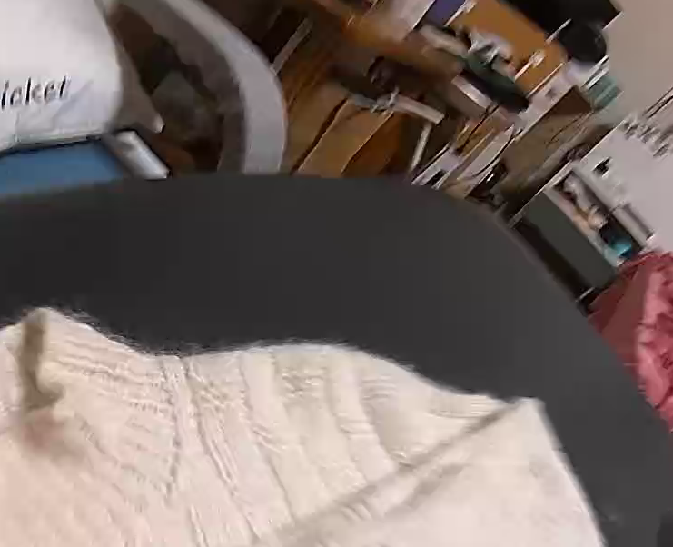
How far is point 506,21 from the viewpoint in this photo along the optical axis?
184.1 cm

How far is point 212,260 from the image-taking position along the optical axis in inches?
10.16

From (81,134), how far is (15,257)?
0.449m

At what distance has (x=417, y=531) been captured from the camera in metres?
0.190

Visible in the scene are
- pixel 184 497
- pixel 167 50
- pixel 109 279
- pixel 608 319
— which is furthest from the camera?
pixel 608 319

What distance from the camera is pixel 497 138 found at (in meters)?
2.052

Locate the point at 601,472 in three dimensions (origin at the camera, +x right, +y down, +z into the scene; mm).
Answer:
(176, 124, 322)

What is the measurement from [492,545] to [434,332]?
0.140 meters

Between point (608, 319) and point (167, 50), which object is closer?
point (167, 50)

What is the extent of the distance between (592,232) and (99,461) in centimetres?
256.0

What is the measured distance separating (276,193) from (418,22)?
138.5 centimetres

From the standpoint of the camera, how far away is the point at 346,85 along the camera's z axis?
43.79 inches

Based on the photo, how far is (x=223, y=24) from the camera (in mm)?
588

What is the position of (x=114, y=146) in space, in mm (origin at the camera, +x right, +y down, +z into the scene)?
(-262, -165, 631)

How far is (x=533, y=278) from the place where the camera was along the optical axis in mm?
513

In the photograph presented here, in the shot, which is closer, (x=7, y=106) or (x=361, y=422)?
(x=361, y=422)

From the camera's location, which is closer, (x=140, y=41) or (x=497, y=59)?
(x=140, y=41)

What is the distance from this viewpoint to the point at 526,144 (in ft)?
8.429

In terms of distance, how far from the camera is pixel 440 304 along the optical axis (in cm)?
35.4

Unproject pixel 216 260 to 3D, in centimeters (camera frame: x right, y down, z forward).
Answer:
(-5.6, -0.8, 26.0)

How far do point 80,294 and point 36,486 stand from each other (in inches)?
3.31

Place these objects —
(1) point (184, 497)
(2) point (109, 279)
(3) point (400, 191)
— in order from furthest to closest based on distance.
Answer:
(3) point (400, 191), (2) point (109, 279), (1) point (184, 497)

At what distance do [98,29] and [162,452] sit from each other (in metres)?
0.596
